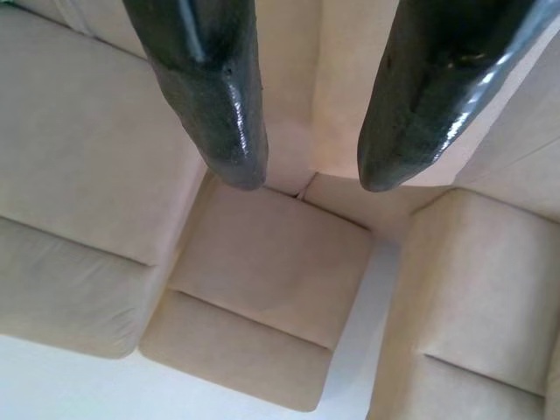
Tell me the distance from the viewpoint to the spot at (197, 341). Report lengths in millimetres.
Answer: Approximately 1039 millimetres.
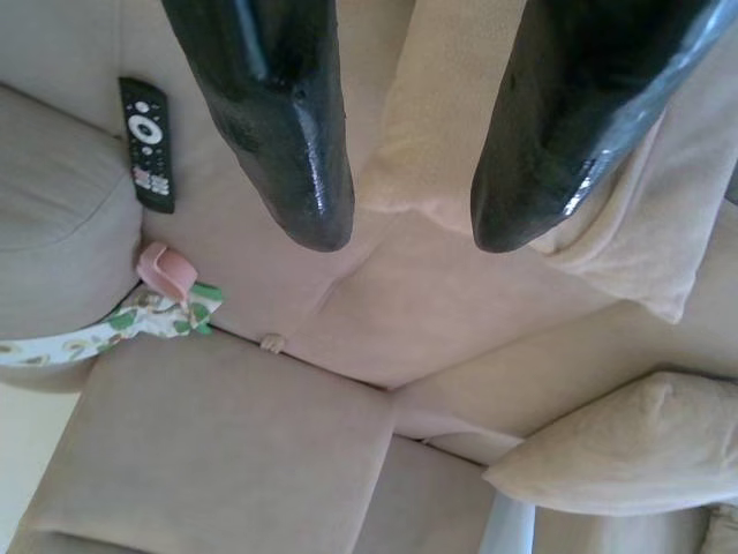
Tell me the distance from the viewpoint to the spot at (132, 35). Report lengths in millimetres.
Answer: Approximately 376 millimetres.
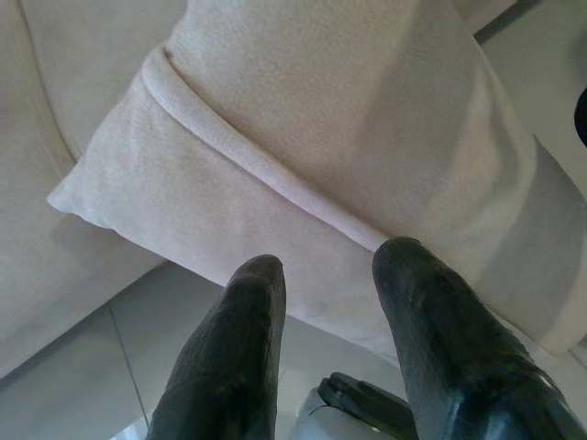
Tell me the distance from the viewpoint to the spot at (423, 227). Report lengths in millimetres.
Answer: Approximately 222 millimetres.
